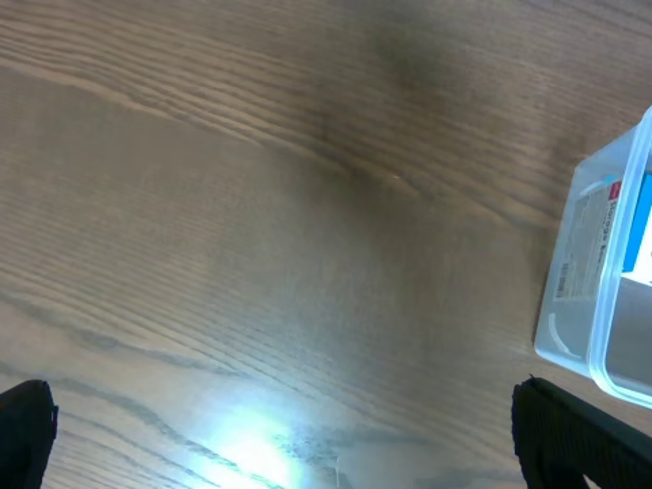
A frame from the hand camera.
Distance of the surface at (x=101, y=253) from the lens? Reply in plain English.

Around 0.354m.

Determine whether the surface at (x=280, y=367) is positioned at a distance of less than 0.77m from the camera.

yes

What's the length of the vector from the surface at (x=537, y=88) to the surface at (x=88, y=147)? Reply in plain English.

About 0.385m.

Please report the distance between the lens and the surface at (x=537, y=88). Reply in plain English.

The depth is 0.383m.

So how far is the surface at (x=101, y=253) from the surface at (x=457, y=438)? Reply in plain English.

About 0.320m.

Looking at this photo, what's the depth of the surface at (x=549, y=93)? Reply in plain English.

Its depth is about 0.383m.

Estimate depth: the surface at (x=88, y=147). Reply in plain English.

The camera is 0.365m from the surface at (x=88, y=147).

